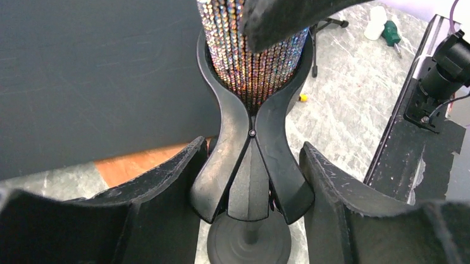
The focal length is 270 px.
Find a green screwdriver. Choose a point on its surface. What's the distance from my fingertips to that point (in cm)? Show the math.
Where the fingertips would meet: at (256, 146), depth ≈ 14.9 cm
Green screwdriver: at (390, 32), depth ≈ 61.8 cm
Forward = object depth - fingertip depth = 61.8 - 14.9 = 46.9 cm
Right of the fingertips ≈ 28.6 cm
Down from the fingertips ≈ -20.4 cm
Total distance = √(forward² + right² + down²) = √(46.9² + 28.6² + (-20.4)²) = 58.6 cm
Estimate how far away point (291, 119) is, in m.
0.490
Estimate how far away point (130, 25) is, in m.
0.300
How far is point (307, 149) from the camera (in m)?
0.130
